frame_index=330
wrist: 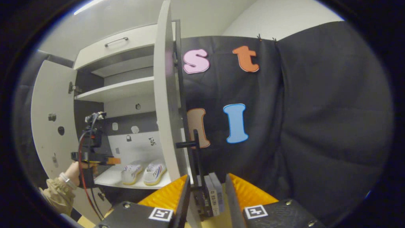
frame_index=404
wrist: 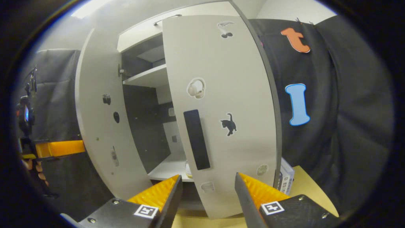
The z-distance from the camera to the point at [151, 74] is 0.44 m.
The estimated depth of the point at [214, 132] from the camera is 0.29 m.
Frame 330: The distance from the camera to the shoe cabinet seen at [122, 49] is 0.38 m.
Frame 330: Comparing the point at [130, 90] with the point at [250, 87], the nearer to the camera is the point at [130, 90].
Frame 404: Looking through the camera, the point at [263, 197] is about 0.08 m away.
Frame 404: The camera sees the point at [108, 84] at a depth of 0.34 m.
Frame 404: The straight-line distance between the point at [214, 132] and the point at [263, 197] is 0.22 m.
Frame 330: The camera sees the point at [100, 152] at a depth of 0.52 m.
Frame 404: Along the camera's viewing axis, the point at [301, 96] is 0.64 m out.
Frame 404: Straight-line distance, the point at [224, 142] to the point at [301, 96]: 0.73 m.
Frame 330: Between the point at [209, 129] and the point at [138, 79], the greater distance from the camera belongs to the point at [209, 129].
